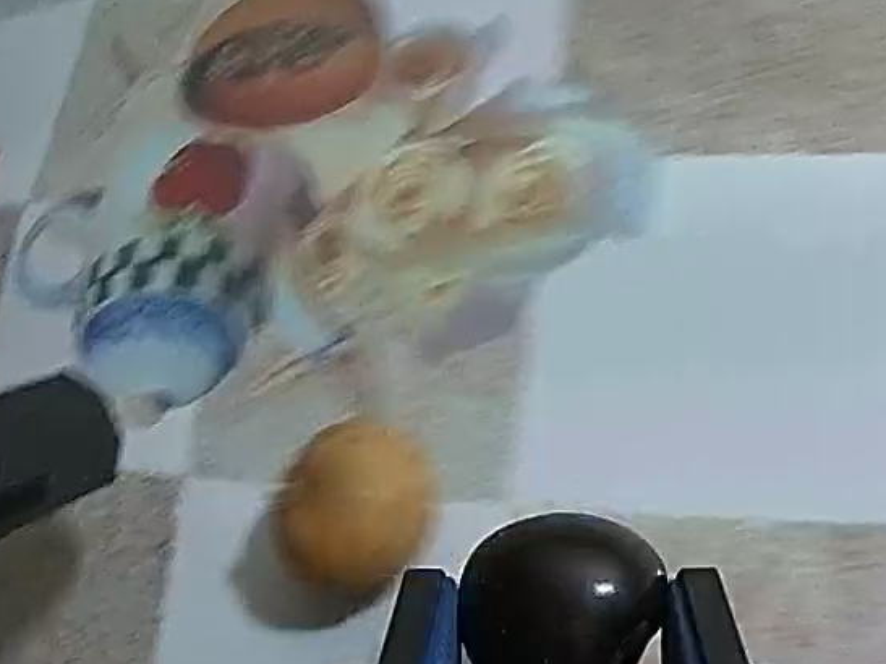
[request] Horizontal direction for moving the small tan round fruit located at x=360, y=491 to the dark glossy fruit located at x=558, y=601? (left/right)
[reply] Right
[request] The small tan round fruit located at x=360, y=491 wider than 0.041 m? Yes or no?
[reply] No
